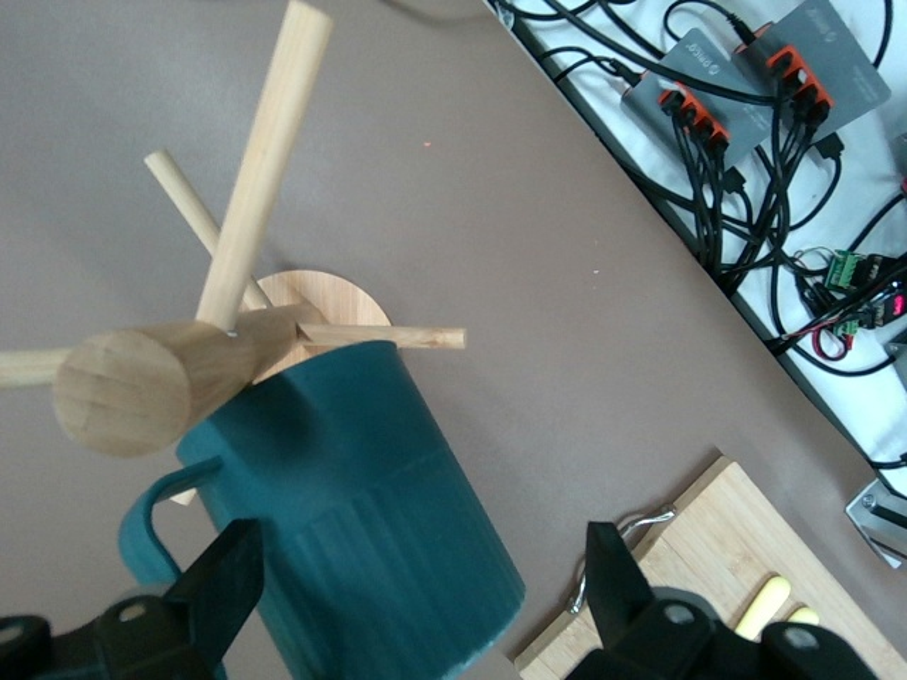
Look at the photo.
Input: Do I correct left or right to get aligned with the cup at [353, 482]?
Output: Left
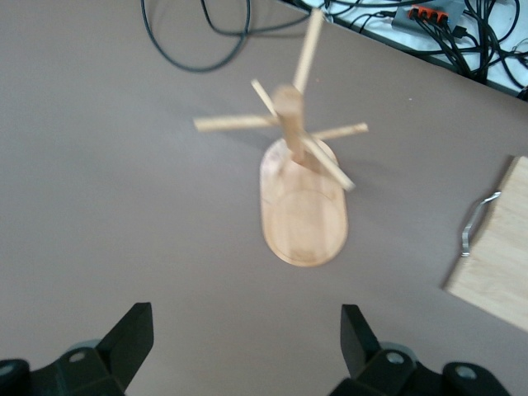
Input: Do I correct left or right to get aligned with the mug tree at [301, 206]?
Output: Right
